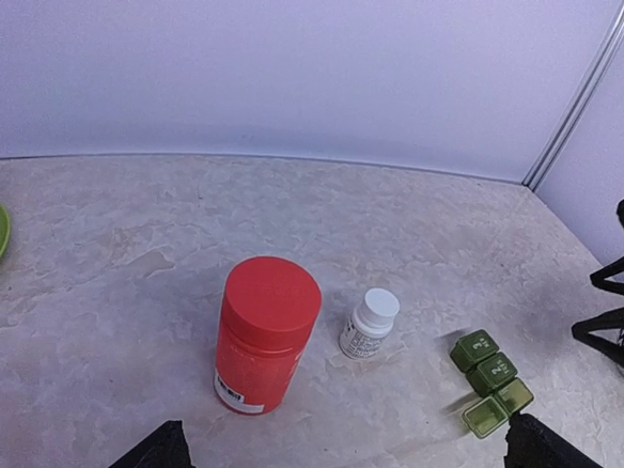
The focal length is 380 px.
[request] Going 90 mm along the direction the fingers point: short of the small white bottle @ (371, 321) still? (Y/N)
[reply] Y
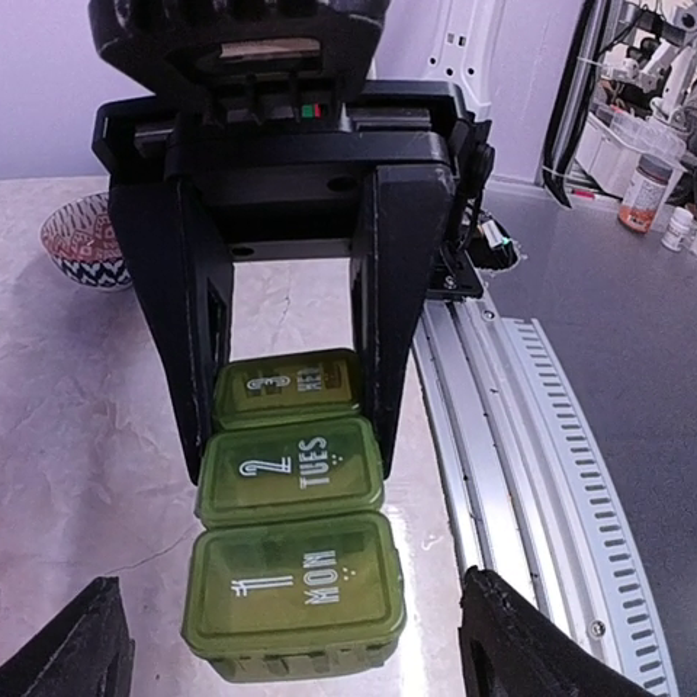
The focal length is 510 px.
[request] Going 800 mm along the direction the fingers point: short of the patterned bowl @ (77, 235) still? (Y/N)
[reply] N
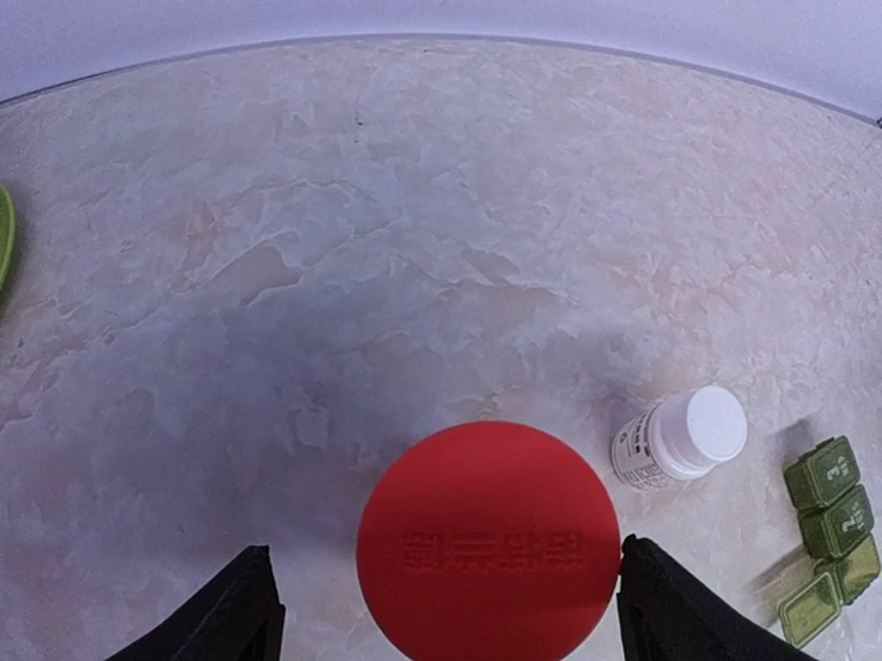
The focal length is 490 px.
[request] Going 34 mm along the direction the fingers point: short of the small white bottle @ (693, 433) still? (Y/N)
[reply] Y
